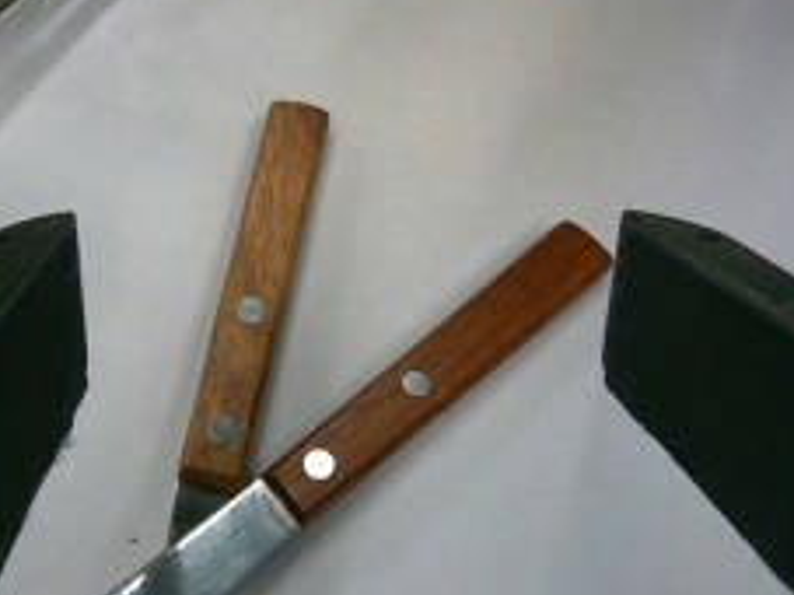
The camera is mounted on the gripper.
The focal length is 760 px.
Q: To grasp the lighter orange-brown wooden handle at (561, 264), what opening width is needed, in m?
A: 0.014 m
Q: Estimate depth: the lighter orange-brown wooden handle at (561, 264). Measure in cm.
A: 17.8 cm
